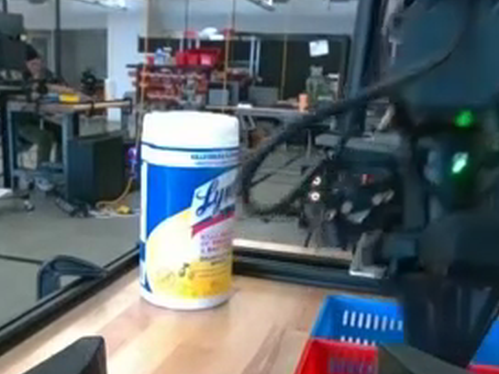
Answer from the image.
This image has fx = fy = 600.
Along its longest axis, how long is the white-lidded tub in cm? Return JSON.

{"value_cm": 20.5}

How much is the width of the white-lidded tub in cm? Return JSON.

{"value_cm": 9.7}

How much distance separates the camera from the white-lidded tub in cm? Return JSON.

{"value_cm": 59.8}

